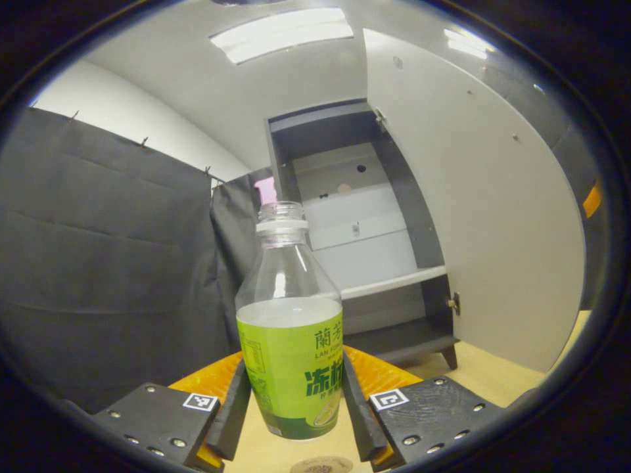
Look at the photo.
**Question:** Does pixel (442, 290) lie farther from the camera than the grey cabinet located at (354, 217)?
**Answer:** nope

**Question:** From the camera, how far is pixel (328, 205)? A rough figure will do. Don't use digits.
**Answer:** eighty-five centimetres

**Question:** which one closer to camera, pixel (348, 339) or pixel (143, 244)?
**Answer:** pixel (348, 339)

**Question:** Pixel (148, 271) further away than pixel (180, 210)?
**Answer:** nope

